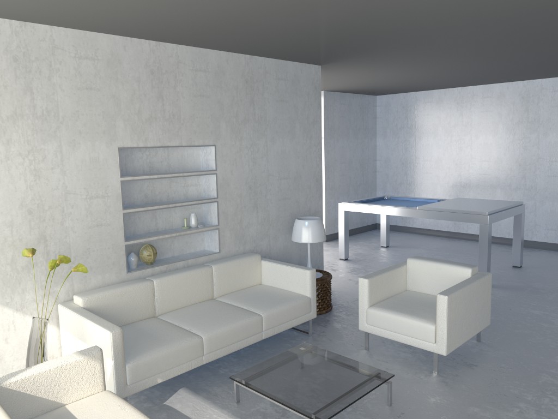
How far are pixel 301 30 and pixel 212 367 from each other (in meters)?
2.62

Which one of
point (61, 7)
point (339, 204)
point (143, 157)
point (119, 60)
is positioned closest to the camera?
point (61, 7)

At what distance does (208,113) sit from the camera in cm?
426

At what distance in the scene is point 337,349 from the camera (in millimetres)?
3924

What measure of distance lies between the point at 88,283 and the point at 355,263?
398 cm

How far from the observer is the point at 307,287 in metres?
4.16

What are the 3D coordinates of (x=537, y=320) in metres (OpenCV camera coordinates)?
(2.37, 1.02, 4.44)

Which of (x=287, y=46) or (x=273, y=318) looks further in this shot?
(x=287, y=46)

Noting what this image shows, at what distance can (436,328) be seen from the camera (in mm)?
3433

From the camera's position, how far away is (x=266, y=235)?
192 inches

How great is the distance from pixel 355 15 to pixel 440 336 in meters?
2.29

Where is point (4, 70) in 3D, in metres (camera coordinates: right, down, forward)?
(-1.76, -0.89, 3.09)

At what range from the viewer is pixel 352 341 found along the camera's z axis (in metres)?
4.08

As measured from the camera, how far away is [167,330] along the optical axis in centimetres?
341

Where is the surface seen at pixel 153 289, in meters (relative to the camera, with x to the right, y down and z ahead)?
(-0.97, 0.62, 3.72)

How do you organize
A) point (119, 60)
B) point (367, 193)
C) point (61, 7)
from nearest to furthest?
point (61, 7)
point (119, 60)
point (367, 193)

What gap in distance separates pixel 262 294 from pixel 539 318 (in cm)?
259

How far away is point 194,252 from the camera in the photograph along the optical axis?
450cm

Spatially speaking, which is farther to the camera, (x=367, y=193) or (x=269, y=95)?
(x=367, y=193)

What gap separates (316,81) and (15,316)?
143 inches

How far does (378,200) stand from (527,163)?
2311 millimetres

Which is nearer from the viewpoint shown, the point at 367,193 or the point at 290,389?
the point at 290,389

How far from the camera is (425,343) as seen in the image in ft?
11.5
